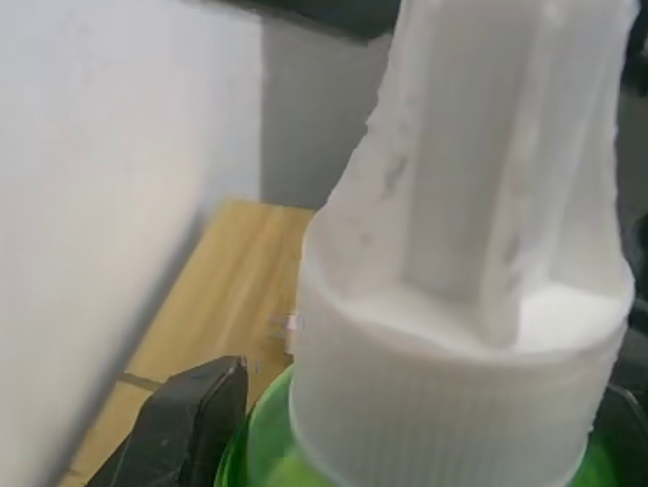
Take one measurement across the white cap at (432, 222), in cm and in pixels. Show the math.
True size ≈ 2.5 cm
Opposite edges: (322, 212), (618, 239)
Apparent size = √((618 − 322)² + (239 − 212)²) = 297 px
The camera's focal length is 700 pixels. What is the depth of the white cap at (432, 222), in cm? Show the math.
Distance from the camera = focal length × true size / apparent size = 700 × 2.5 / 297 = 5.9 cm
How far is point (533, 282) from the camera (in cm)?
5.5
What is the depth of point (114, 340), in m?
0.468
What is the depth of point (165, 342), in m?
0.474
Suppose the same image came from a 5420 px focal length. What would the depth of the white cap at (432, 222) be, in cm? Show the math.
Distance from the camera = focal length × true size / apparent size = 5420 × 2.5 / 297 = 45.6 cm
